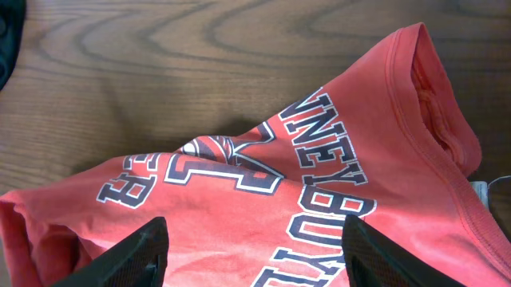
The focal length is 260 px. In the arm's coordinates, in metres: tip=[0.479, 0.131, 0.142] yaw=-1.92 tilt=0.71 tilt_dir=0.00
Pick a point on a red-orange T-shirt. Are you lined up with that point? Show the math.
Red-orange T-shirt: at (245, 234)
Going straight down, the gripper lands at: (290, 220)
Error right in the picture ≈ -0.033 m
Error up in the picture ≈ -0.011 m
Picture right, in the arm's axes = (cos(yaw), sin(yaw)) = (cos(-1.92), sin(-1.92)) = (-0.342, -0.940)
Picture up, in the arm's axes = (-sin(yaw), cos(yaw)) = (0.940, -0.342)
Move = error right × picture right + error up × picture up = -0.033 × (-0.342, -0.940) + (-0.011) × (0.940, -0.342) = (0.001, 0.035) m
Target = tip + move = (0.479, 0.131) + (0.001, 0.035) = (0.480, 0.166) m
Distance to move = √(0.001² + 0.035²) = 0.035 m
Lined up (within 0.02 m)? 0.035 ≥ 0.02, so no
